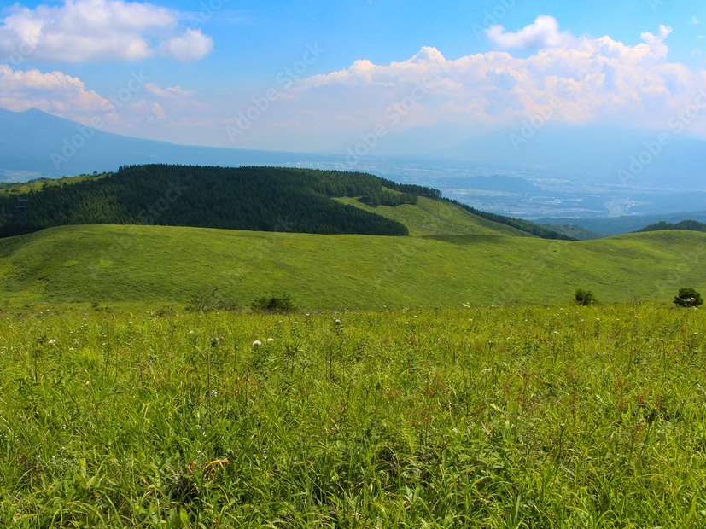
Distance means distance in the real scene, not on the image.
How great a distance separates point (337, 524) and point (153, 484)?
4.15 feet

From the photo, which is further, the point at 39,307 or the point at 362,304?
the point at 362,304

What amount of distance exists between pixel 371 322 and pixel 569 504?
939 centimetres

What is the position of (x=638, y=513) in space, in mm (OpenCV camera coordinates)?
(1918, 1682, 3114)

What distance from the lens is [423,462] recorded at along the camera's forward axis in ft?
11.1

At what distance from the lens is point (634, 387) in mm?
5506

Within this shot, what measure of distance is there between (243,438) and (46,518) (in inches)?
53.4

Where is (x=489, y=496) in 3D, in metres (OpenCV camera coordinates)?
(0.92, 1.58, 3.06)

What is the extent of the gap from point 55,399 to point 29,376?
87cm

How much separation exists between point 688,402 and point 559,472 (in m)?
2.77

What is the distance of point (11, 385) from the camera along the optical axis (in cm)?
458

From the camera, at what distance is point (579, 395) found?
5175 millimetres

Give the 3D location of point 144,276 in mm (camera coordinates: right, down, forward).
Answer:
(-34501, 2003, 70867)

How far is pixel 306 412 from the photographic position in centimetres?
408

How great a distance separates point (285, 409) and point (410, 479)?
1.36m

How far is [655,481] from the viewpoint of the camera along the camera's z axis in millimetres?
3391

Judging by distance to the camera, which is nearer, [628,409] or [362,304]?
[628,409]

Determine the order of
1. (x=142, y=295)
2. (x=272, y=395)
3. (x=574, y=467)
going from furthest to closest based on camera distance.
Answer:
1. (x=142, y=295)
2. (x=272, y=395)
3. (x=574, y=467)

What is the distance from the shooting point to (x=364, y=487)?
10.1 feet

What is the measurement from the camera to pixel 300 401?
4348 mm

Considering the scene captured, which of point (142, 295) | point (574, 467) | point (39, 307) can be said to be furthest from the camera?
point (142, 295)

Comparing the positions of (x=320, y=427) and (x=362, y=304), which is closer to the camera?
(x=320, y=427)

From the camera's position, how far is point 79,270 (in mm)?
72195
